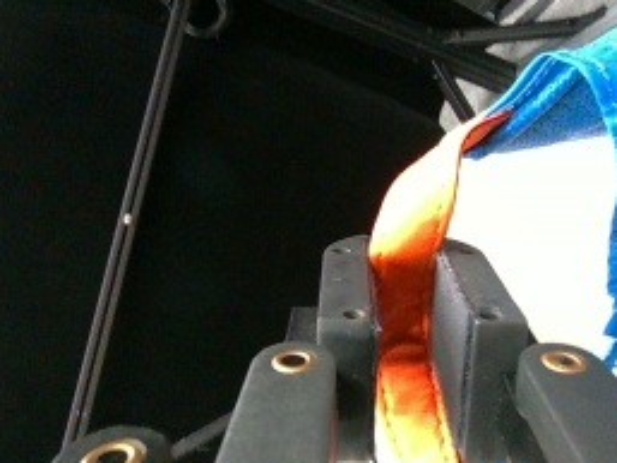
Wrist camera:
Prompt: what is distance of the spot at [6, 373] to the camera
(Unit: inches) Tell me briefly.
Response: Looking through the camera, the spot at [6, 373] is about 45.1 in away.

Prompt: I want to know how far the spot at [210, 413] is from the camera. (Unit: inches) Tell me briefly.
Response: Along the camera's viewing axis, the spot at [210, 413] is 50.8 in out.

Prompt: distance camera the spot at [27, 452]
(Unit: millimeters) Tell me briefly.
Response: The spot at [27, 452] has a depth from the camera of 1140 mm.

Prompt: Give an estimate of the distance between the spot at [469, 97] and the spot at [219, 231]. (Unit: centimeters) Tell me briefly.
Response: Measured point to point, the spot at [469, 97] and the spot at [219, 231] are 96.1 cm apart.

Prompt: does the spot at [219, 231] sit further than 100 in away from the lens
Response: no

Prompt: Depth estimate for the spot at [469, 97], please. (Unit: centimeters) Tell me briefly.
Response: From where the picture was taken, the spot at [469, 97] is about 172.8 cm away.

